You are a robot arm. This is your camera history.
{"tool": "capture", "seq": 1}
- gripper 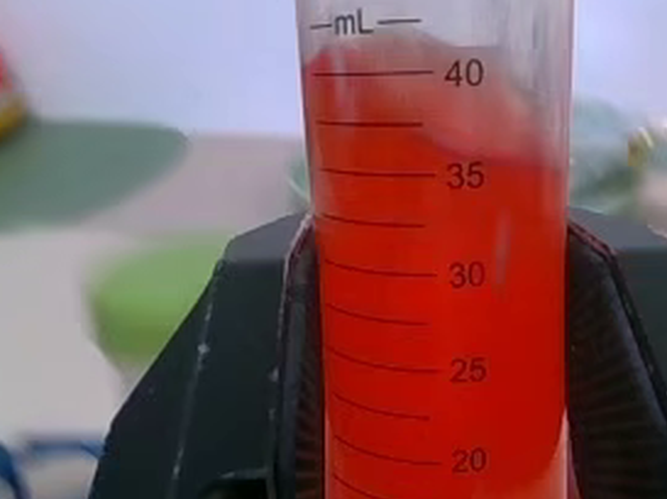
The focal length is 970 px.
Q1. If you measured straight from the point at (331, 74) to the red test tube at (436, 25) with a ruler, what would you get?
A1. 1.1 cm

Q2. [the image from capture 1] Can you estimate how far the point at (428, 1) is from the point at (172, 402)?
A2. 3.8 cm

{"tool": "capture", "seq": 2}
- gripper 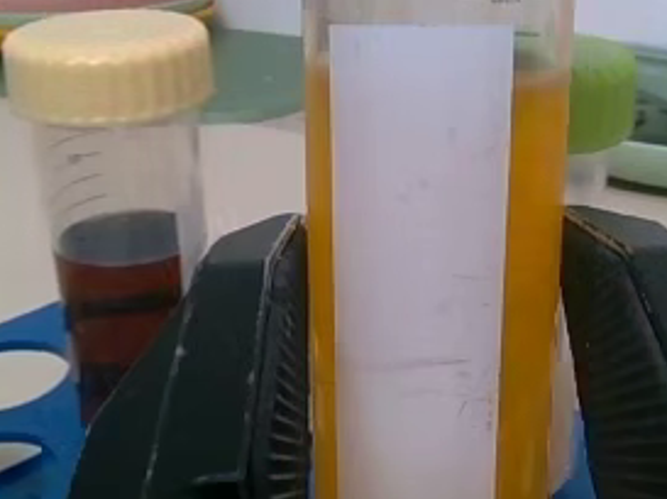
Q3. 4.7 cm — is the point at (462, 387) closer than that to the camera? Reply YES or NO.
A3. NO

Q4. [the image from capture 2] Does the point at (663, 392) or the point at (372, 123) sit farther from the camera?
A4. The point at (372, 123)

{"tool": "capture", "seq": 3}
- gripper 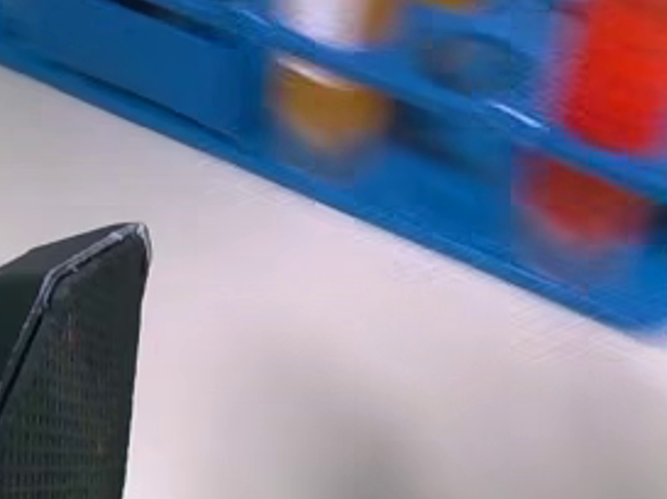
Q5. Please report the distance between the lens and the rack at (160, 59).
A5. 24.2 cm

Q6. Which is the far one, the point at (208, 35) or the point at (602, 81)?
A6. The point at (208, 35)

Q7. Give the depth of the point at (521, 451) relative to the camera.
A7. 19.5 cm

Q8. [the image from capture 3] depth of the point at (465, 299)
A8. 22.6 cm

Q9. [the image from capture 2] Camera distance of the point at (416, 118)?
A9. 9.0 cm

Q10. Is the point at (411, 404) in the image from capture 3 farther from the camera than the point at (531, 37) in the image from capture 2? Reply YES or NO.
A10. YES

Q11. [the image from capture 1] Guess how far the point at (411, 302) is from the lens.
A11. 8.7 cm

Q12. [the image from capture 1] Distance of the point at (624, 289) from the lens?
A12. 8.0 cm

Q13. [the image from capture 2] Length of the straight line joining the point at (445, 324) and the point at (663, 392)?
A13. 2.9 cm

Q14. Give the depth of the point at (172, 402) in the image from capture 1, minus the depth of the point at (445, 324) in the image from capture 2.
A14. -2.6 cm

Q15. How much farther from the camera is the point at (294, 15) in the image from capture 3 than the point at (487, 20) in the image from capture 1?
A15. 13.6 cm

